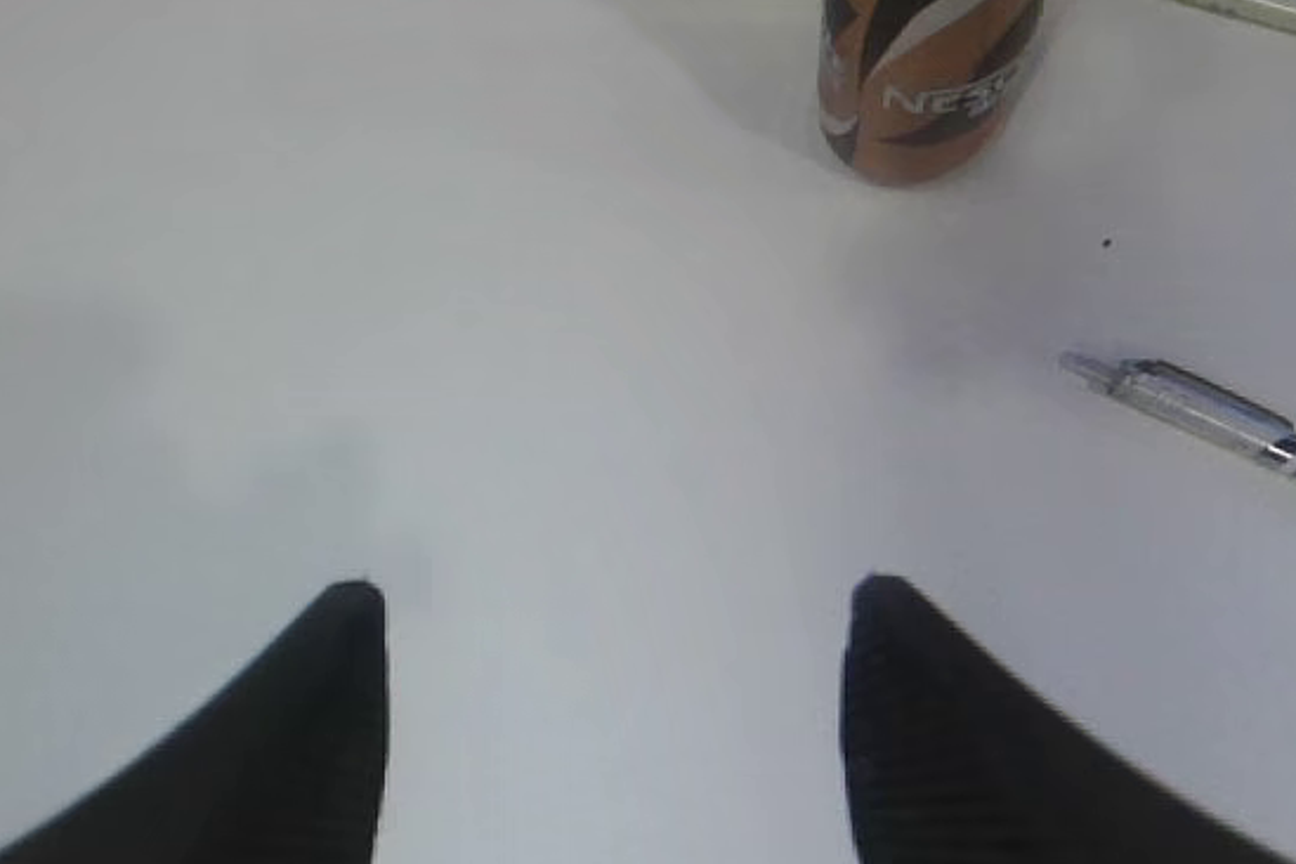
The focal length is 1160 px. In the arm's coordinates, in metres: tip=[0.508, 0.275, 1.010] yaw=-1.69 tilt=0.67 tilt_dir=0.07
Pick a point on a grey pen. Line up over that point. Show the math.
Grey pen: at (1153, 388)
Going straight down, the gripper lands at: (719, 686)
Gap right in the picture ≈ 0.126 m
Gap up in the picture ≈ 0.084 m
Picture right, in the arm's axes = (cos(yaw), sin(yaw)) = (cos(-1.69), sin(-1.69)) = (-0.119, -0.993)
Picture up, in the arm's axes = (-sin(yaw), cos(yaw)) = (0.993, -0.119)
Move = gap right × picture right + gap up × picture up = 0.126 × (-0.119, -0.993) + 0.084 × (0.993, -0.119) = (0.068, -0.135) m
New position = tip + move = (0.508, 0.275) + (0.068, -0.135) = (0.576, 0.140) m
Distance to move = √(0.068² + (-0.135)²) = 0.151 m
Lined up to begin with (within 0.02 m)? 0.151 ≥ 0.02, so no
